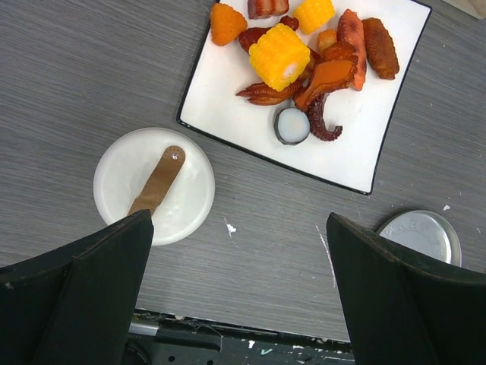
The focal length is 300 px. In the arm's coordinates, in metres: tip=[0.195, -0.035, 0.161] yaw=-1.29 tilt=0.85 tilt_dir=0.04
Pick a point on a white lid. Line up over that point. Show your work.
White lid: at (186, 198)
Spot straight below the gripper: (204, 193)
Gap right in the picture ≈ -0.017 m
Gap up in the picture ≈ -0.004 m
Picture right, in the arm's axes = (cos(yaw), sin(yaw)) = (cos(-1.29), sin(-1.29)) = (0.277, -0.961)
Picture up, in the arm's axes = (-sin(yaw), cos(yaw)) = (0.961, 0.277)
Move = gap right * picture right + gap up * picture up = -0.017 * (0.277, -0.961) + (-0.004) * (0.961, 0.277) = (-0.009, 0.015) m
New position = tip + move = (0.195, -0.035) + (-0.009, 0.015) = (0.186, -0.020) m
Distance to move = sqrt((-0.009)^2 + 0.015^2) = 0.017 m
Lined up before moving (within 0.02 m)? 0.017 < 0.02, so yes
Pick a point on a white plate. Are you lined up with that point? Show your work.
White plate: at (228, 84)
Spot straight below the gripper: (204, 193)
Gap right in the picture ≈ 0.024 m
Gap up in the picture ≈ 0.101 m
Picture right, in the arm's axes = (cos(yaw), sin(yaw)) = (cos(-1.29), sin(-1.29)) = (0.277, -0.961)
Picture up, in the arm's axes = (-sin(yaw), cos(yaw)) = (0.961, 0.277)
Move = gap right * picture right + gap up * picture up = 0.024 * (0.277, -0.961) + 0.101 * (0.961, 0.277) = (0.104, 0.005) m
New position = tip + move = (0.195, -0.035) + (0.104, 0.005) = (0.299, -0.030) m
Distance to move = sqrt(0.104^2 + 0.005^2) = 0.104 m
Lined up (within 0.02 m)? 0.104 >= 0.02, so no
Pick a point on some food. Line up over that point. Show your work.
Food: at (282, 55)
Spot straight below the gripper: (204, 193)
Gap right in the picture ≈ 0.059 m
Gap up in the picture ≈ 0.116 m
Picture right, in the arm's axes = (cos(yaw), sin(yaw)) = (cos(-1.29), sin(-1.29)) = (0.277, -0.961)
Picture up, in the arm's axes = (-sin(yaw), cos(yaw)) = (0.961, 0.277)
Move = gap right * picture right + gap up * picture up = 0.059 * (0.277, -0.961) + 0.116 * (0.961, 0.277) = (0.128, -0.025) m
New position = tip + move = (0.195, -0.035) + (0.128, -0.025) = (0.323, -0.060) m
Distance to move = sqrt(0.128^2 + (-0.025)^2) = 0.130 m
Lined up before moving (within 0.02 m)? 0.130 >= 0.02, so no
